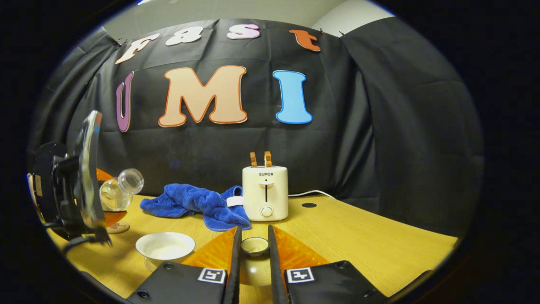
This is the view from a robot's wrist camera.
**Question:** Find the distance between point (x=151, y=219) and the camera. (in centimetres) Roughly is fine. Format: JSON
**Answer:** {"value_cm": 32}

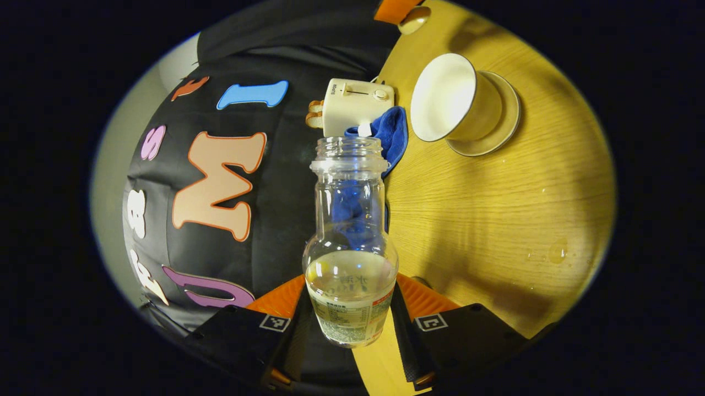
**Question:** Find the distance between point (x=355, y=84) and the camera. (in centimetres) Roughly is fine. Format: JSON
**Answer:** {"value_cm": 28}

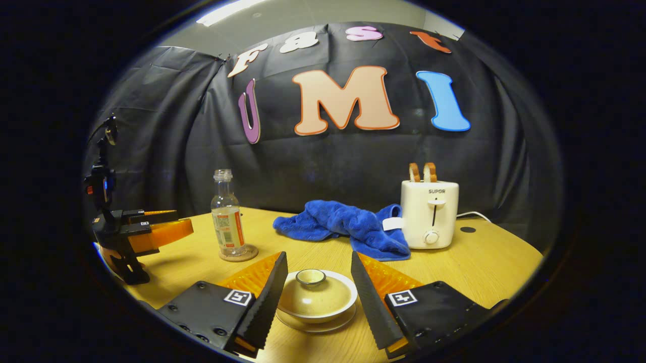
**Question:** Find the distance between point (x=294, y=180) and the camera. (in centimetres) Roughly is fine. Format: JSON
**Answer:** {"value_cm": 64}

